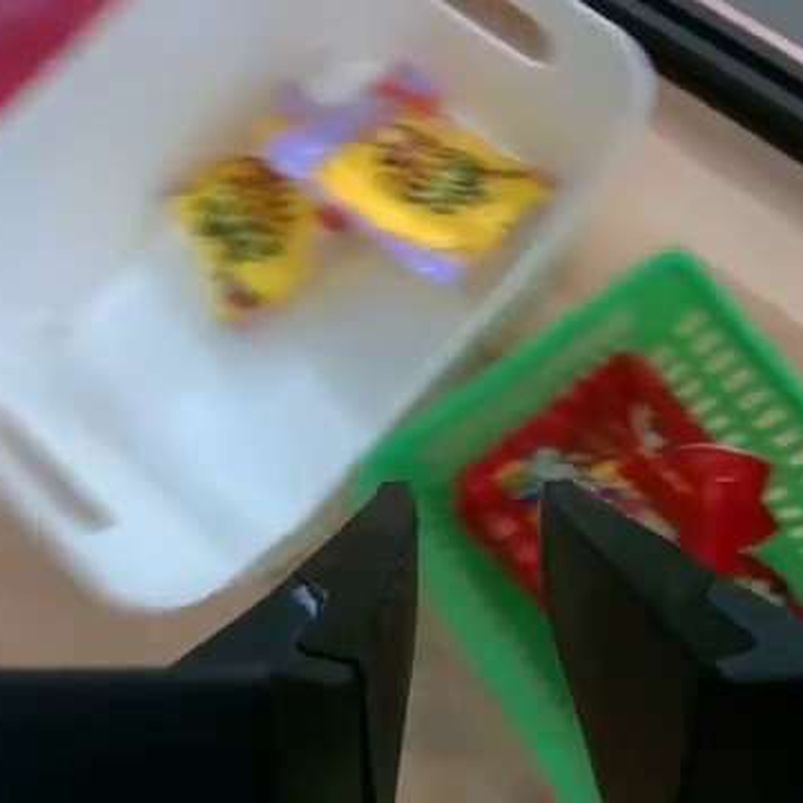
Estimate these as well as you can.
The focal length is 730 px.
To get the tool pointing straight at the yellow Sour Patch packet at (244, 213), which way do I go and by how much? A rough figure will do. 0.07 m to the left; 0.03 m up
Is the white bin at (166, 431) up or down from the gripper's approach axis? down
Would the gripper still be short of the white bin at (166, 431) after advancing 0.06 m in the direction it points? yes
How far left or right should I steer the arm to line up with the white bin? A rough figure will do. 0.10 m to the left
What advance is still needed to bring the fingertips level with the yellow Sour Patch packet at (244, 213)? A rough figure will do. 0.16 m
